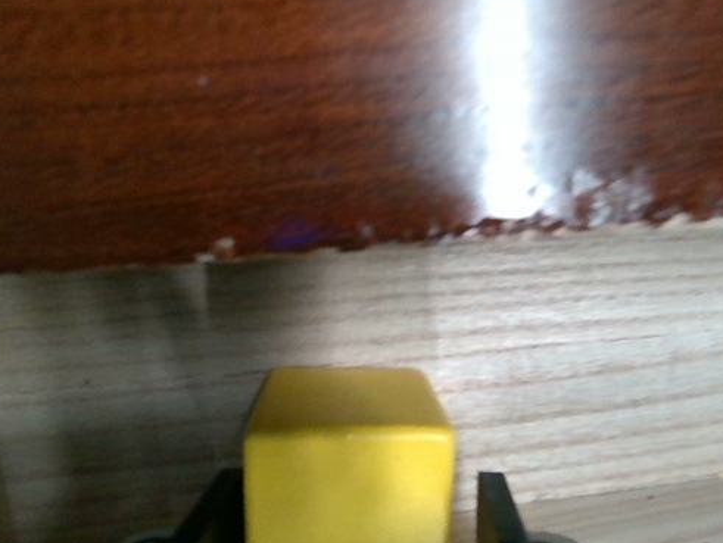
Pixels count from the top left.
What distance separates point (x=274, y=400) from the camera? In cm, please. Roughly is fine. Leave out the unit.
15
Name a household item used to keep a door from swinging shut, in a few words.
A door stopper
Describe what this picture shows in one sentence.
A yellow block sits between dark gripper fingers above a pale wood-grain surface, with a glossy dark reddish-brown wooden surface with a chipped edge across the top.
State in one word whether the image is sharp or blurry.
Blurry
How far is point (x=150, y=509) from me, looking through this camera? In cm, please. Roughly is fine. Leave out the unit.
18
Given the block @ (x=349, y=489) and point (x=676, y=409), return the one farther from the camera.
point (x=676, y=409)
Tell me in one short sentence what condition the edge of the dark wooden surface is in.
The edge is chipped and worn.
